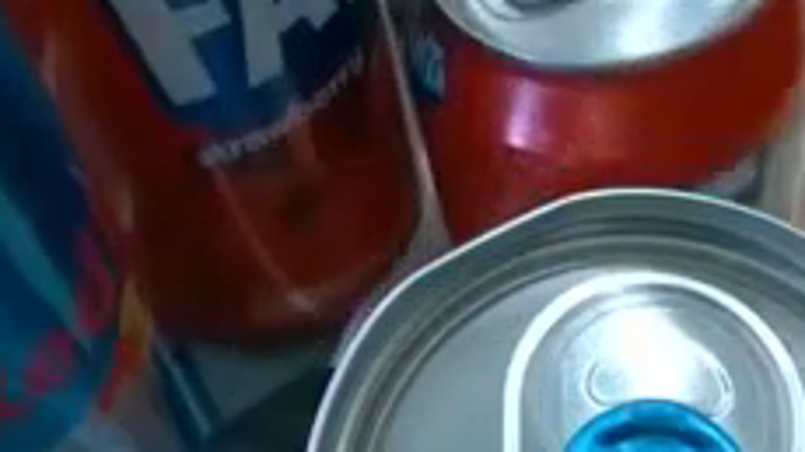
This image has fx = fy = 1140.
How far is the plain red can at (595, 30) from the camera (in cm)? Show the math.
Actual span ~ 5.4 cm
Endpoints: (439, 52), (800, 3)
Span in the image = sqrt((800 - 439)**2 + (52 - 3)**2) = 364 px
Depth = focal length * actual span / span in the image = 1140 * 5.4 / 364 = 16.9 cm
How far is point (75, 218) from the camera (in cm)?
14.2
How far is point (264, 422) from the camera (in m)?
0.092
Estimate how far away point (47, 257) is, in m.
0.136
